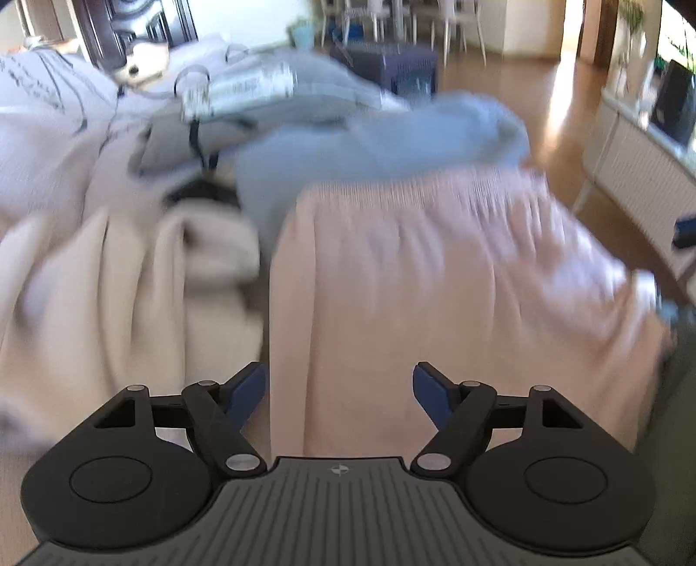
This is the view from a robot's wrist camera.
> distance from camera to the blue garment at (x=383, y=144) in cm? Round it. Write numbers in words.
thirty-two centimetres
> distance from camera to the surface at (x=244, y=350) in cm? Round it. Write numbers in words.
twenty-two centimetres
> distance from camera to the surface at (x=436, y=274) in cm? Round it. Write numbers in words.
twenty-seven centimetres
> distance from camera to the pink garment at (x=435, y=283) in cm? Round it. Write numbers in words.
twenty-seven centimetres
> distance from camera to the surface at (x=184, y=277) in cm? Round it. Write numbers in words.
twenty-one centimetres
